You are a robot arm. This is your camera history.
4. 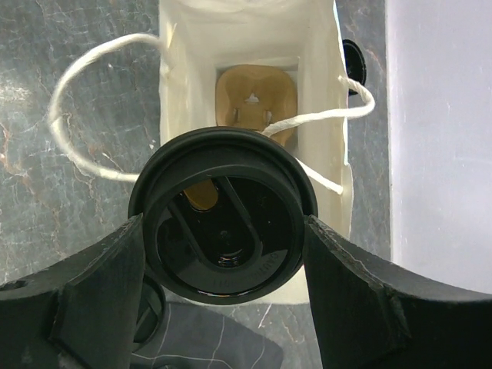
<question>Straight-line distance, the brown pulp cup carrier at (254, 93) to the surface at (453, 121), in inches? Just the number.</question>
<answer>18.6</answer>
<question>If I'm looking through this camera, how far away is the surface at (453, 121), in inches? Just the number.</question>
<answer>24.5</answer>
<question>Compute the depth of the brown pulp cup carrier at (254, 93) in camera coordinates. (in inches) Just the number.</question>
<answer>12.9</answer>
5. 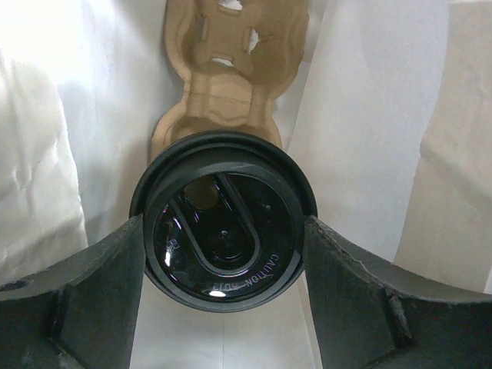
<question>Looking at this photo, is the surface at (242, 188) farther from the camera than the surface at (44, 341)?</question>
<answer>yes</answer>
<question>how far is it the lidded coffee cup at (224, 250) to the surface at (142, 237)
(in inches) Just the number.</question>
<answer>1.4</answer>
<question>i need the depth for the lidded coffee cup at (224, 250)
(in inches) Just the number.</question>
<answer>5.8</answer>
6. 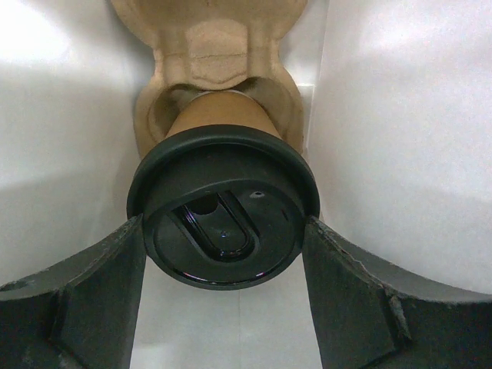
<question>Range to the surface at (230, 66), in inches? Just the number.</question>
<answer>7.9</answer>
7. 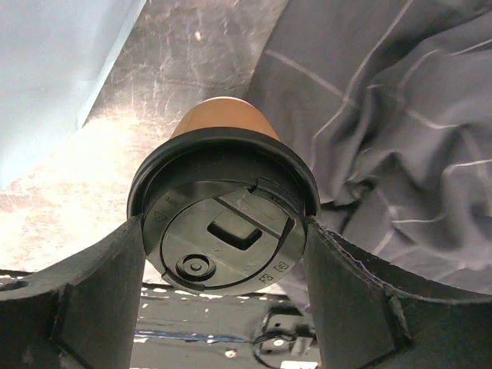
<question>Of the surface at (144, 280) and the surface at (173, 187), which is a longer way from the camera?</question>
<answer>surface at (144, 280)</answer>
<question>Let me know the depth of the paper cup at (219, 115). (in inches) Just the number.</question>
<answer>5.9</answer>
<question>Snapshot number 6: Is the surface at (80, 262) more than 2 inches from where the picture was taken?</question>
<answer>yes</answer>
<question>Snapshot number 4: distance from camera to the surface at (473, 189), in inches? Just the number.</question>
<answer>23.6</answer>
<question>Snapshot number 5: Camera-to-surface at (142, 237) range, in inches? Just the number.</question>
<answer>5.2</answer>
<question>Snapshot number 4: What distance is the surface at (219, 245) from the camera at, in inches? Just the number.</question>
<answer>5.8</answer>
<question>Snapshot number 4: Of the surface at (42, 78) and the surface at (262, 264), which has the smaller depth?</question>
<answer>surface at (262, 264)</answer>
